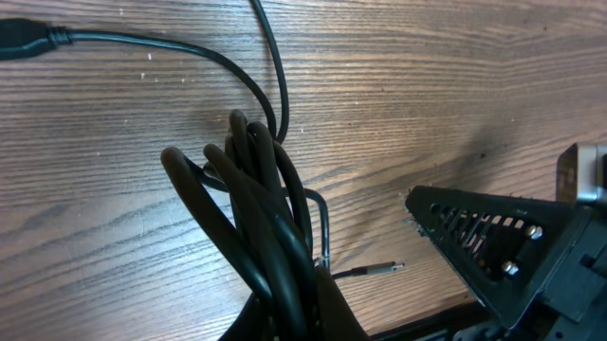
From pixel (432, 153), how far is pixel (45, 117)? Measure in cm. 25.9 centimetres.
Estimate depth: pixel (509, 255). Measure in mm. 155 millimetres.
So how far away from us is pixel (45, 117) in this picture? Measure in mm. 157 millimetres.
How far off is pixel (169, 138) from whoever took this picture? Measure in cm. 18.2 centimetres.
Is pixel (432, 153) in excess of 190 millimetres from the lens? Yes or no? Yes.
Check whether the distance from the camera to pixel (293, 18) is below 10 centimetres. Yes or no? No.
